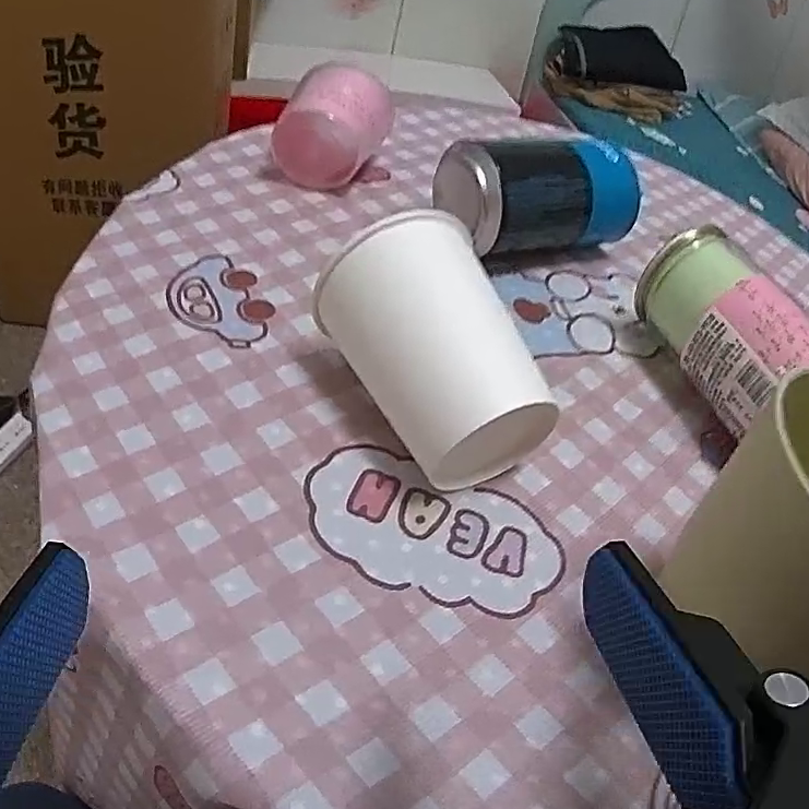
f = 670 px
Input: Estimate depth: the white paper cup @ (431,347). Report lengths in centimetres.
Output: 22.9 cm
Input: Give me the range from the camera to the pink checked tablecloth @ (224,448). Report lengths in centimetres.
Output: 25.0 cm
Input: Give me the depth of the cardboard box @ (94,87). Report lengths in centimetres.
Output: 96.7 cm
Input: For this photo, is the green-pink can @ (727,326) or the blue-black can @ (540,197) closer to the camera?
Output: the green-pink can
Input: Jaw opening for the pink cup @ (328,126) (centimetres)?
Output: 6.3 cm
